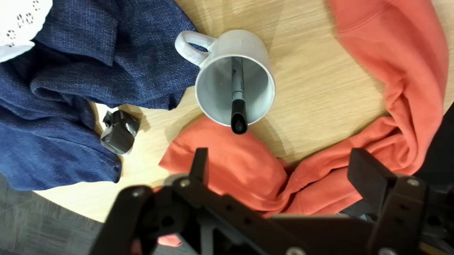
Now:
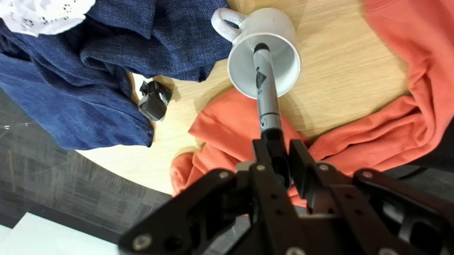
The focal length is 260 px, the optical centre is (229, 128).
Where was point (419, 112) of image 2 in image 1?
[399, 133]
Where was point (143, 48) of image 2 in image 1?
[104, 76]
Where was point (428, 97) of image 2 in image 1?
[408, 117]
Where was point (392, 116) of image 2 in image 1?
[373, 137]
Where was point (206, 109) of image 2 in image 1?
[178, 138]
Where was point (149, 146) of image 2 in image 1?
[116, 181]
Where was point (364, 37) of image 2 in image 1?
[338, 58]
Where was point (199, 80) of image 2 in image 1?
[169, 108]
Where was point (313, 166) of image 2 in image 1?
on the gripper
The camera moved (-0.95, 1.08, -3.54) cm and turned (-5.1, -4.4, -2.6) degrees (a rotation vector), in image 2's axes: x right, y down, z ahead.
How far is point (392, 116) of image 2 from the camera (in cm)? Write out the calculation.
In image 1: (373, 137)
Lens distortion: small
Corrected for the turn = (373, 137) rotated by (5.1, 4.4, 2.6) degrees = (400, 121)
Parallax in x = 400 - 392 = 8 px, too small to triangulate
Estimated depth ≈ 45.4 cm
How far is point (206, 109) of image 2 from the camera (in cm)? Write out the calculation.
In image 1: (178, 138)
Lens distortion: small
Corrected for the turn = (178, 138) rotated by (5.1, 4.4, 2.6) degrees = (199, 113)
Parallax in x = 199 - 206 = -7 px, too small to triangulate
Estimated depth ≈ 49.0 cm
